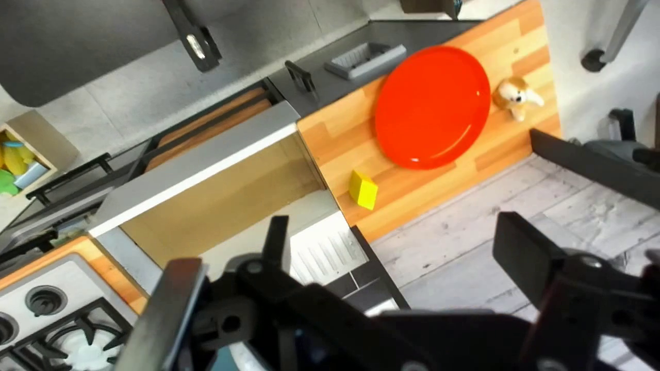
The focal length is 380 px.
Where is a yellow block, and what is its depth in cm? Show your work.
Location: (363, 188)
Edge pixels: (357, 203), (368, 176)
Apparent size = √((368 − 357)² + (203 − 176)²) = 29 px
Actual size ≈ 4.4 cm
Distance = focal length × actual size ÷ apparent size = 380 × 4.4 ÷ 29 = 57.7 cm
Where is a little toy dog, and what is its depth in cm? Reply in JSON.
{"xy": [514, 93], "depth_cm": 56.8}
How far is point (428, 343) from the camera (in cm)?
8.3
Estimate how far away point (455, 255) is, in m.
0.554
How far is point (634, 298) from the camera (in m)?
0.099
